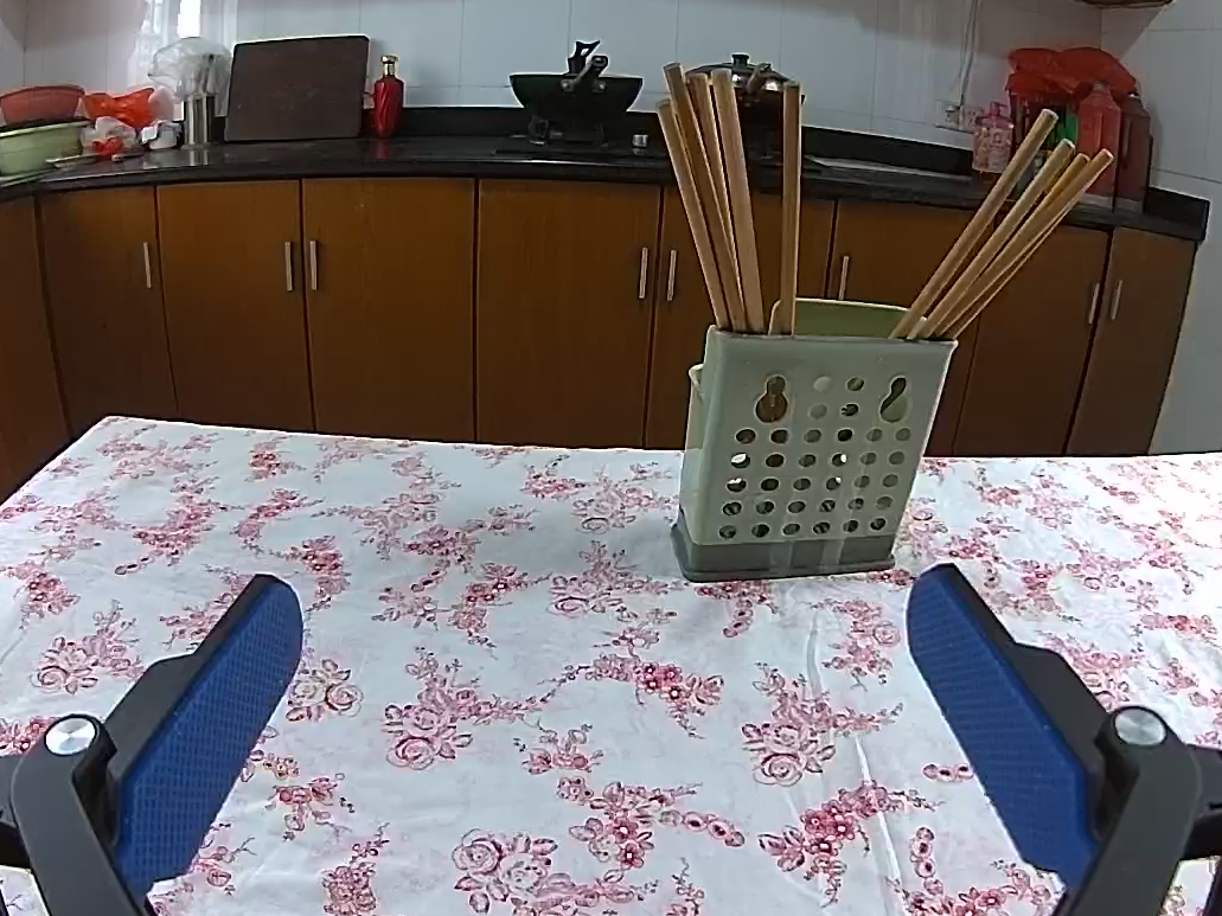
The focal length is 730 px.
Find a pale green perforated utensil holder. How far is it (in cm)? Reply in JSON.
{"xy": [808, 428], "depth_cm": 35.7}
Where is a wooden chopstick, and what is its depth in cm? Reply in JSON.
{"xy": [723, 81], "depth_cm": 25.7}
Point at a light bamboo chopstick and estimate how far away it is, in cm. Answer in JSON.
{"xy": [1038, 187], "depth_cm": 28.8}
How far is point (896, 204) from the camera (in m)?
1.487
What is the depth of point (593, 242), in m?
1.487
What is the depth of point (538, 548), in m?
0.404
